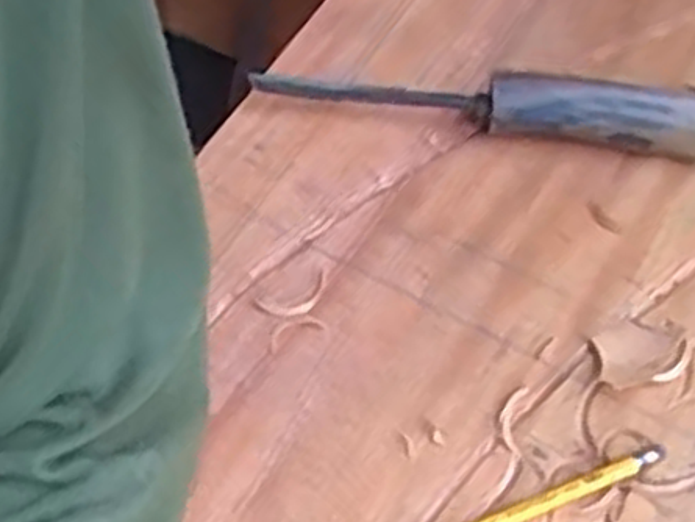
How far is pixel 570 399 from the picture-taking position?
474mm

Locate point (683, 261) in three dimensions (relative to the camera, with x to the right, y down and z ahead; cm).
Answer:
(16.2, 0.1, 51.7)

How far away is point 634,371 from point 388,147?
0.555 feet

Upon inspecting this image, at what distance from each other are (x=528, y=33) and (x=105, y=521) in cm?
37.8

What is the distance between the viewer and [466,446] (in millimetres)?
453

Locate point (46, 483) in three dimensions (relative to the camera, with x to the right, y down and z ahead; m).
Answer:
(-0.095, 0.070, 0.320)

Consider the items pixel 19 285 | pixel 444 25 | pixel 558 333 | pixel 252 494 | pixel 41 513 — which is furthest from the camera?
pixel 444 25

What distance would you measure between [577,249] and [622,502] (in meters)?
0.132

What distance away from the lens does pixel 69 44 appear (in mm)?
257

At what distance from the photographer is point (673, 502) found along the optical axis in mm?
445

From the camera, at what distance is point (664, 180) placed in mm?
545

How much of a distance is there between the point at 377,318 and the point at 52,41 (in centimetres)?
26.2

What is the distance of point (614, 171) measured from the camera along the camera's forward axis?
21.41 inches

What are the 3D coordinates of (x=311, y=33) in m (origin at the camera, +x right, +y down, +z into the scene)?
(-0.021, -0.130, 0.598)

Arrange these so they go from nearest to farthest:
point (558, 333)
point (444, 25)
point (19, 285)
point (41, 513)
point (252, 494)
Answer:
point (19, 285) → point (41, 513) → point (252, 494) → point (558, 333) → point (444, 25)

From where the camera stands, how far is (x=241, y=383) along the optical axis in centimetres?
46.5

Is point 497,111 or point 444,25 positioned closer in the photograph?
point 497,111

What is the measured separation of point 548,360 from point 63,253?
10.32 inches

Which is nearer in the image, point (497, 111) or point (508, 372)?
point (508, 372)

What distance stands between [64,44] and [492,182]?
318mm

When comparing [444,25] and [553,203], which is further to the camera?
[444,25]

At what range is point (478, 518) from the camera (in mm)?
427

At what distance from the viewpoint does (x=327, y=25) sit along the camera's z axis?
1.963 ft
